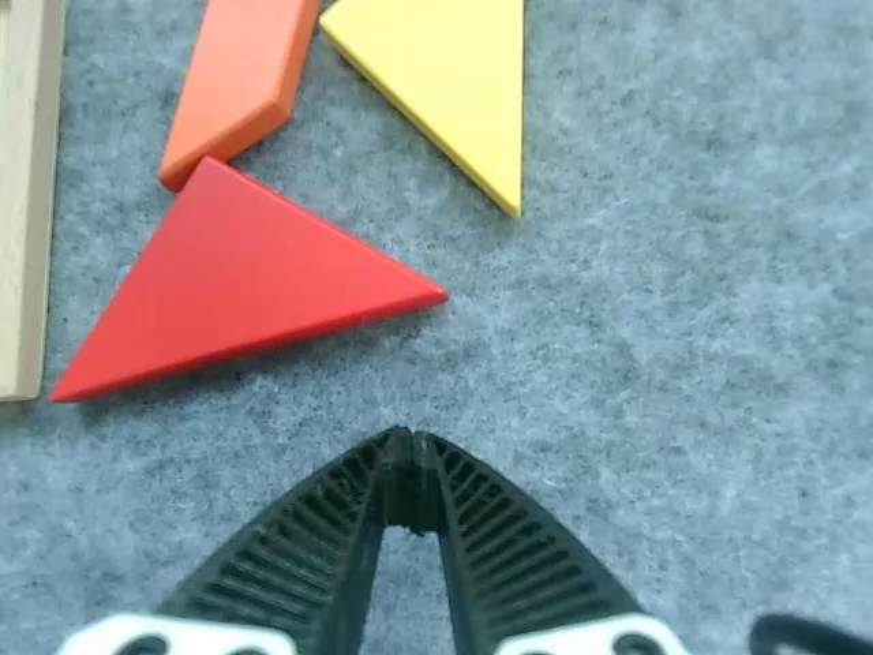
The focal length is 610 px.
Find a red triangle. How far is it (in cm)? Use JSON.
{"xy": [240, 273], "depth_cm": 13.9}
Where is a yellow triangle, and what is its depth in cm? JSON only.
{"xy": [444, 57], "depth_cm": 14.2}
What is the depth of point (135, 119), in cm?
16.0
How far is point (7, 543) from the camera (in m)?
0.145
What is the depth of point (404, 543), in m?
0.134
